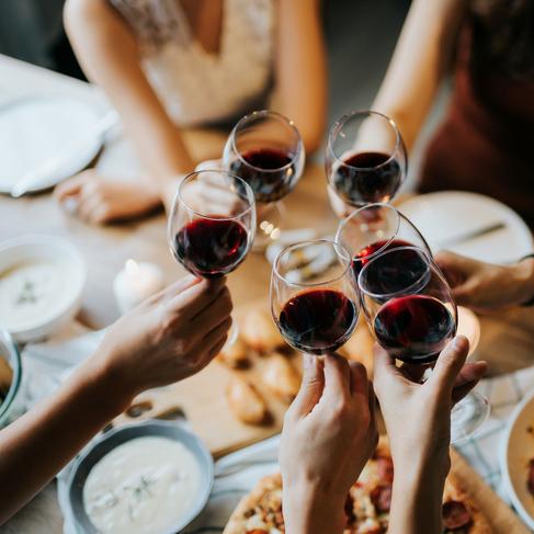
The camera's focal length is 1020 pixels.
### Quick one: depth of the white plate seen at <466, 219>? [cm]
148.5

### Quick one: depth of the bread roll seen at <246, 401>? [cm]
130.5

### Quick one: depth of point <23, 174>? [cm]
161.6

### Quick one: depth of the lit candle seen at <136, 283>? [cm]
138.9

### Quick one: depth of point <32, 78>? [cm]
180.2

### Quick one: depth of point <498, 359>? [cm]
136.3

